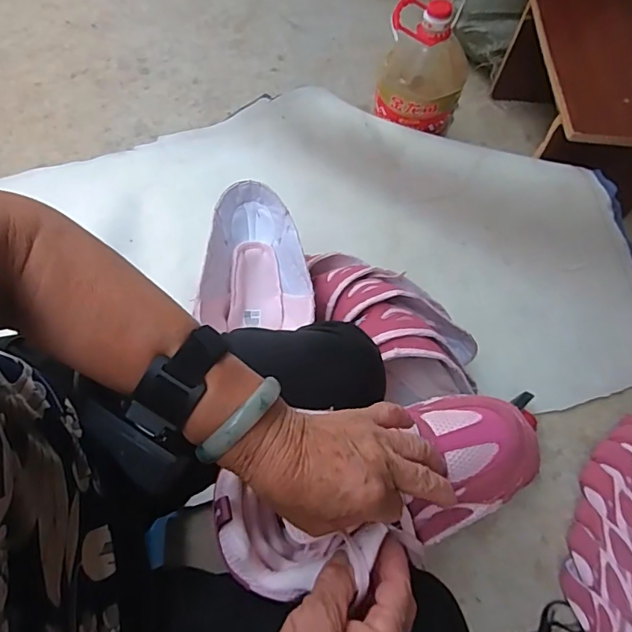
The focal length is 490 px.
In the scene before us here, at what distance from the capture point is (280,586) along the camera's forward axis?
349mm

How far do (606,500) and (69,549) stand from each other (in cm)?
73.5

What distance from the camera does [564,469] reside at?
2.769 feet

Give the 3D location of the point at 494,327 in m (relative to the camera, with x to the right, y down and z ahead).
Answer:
(0.333, 0.017, 0.950)

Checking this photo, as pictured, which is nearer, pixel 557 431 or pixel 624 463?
pixel 624 463

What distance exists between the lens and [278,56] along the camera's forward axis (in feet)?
4.016

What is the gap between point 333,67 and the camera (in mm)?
1216

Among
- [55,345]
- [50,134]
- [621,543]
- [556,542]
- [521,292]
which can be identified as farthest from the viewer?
[50,134]

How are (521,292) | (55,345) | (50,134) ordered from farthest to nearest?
1. (50,134)
2. (521,292)
3. (55,345)

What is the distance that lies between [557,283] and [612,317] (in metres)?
0.104

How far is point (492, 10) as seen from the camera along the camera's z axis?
112.2cm

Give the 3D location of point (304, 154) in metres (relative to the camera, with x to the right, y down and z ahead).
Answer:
(-0.024, -0.337, 0.992)

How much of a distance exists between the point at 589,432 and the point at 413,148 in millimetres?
580

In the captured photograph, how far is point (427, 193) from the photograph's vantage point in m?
0.941

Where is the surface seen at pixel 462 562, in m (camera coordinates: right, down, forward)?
(0.216, 0.364, 0.782)

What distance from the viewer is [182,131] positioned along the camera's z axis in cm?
110.0

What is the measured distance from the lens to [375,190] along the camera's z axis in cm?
96.4

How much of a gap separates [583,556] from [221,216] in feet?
2.280

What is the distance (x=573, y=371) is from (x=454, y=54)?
592mm

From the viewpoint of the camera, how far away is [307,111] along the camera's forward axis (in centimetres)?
97.4

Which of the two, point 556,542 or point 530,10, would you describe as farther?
point 530,10

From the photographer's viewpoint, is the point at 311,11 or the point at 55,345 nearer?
the point at 55,345

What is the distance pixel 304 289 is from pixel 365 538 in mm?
368
